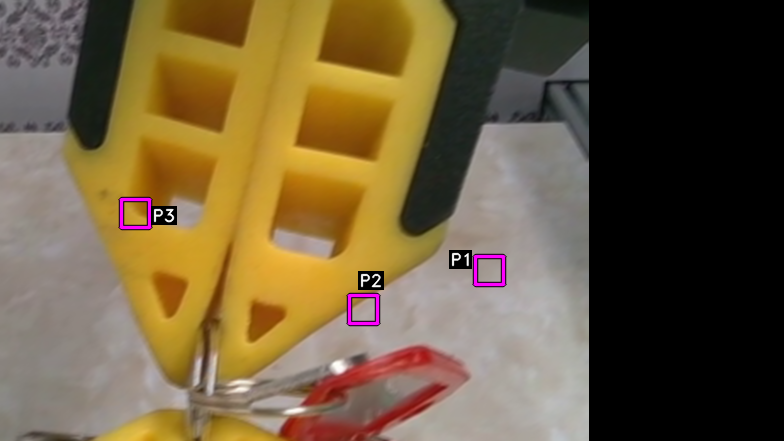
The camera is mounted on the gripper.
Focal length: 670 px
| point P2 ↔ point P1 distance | 85 mm |
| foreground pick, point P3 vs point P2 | point P3 |
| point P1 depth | 427 mm |
